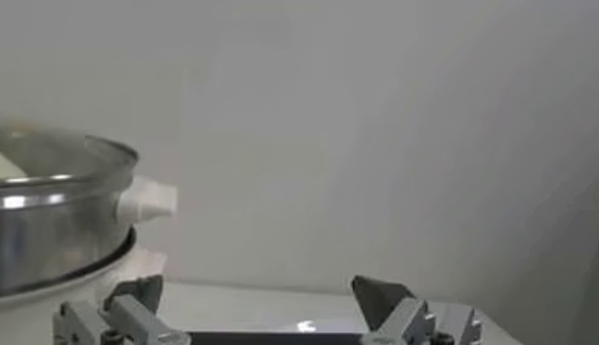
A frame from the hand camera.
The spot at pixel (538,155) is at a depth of 79.4 centimeters.
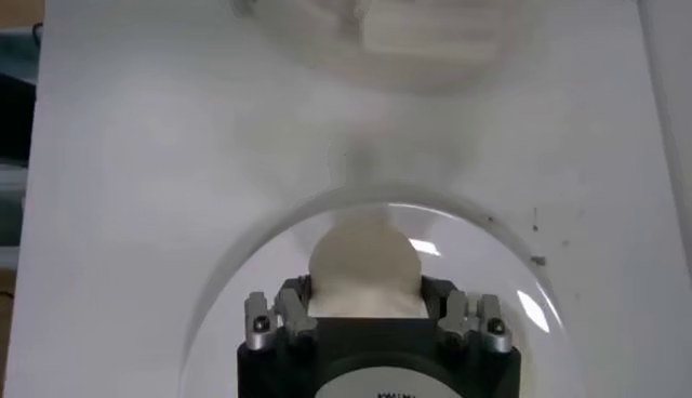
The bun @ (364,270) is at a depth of 22.4 centimeters.
